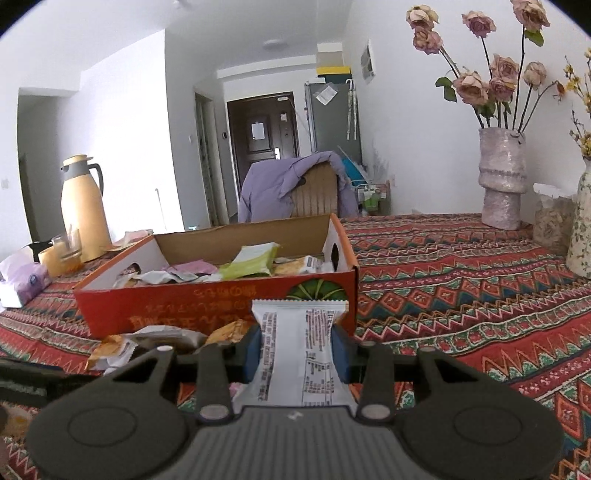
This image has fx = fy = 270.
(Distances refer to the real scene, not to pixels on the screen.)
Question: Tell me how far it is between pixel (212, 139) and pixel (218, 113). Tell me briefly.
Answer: Best guess: 57.7 cm.

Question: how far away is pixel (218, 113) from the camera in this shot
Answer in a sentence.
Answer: It's about 384.1 cm away.

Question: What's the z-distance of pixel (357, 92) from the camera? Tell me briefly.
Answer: Close to 248.5 cm.

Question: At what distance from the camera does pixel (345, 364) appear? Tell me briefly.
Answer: 9.6 cm or so.

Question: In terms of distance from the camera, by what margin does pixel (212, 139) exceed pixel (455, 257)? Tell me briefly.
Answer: Around 334.0 cm deeper.

